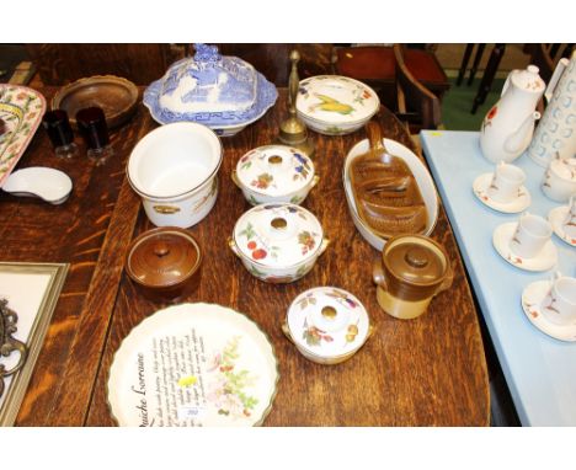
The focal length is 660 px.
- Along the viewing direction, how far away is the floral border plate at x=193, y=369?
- 110.2 cm
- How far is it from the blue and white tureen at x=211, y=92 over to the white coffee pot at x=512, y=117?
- 64.3 cm
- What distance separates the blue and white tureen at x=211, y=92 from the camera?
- 135.9 cm
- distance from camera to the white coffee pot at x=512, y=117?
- 140.3 cm
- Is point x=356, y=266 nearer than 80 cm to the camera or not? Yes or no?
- no
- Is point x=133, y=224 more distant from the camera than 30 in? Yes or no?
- yes
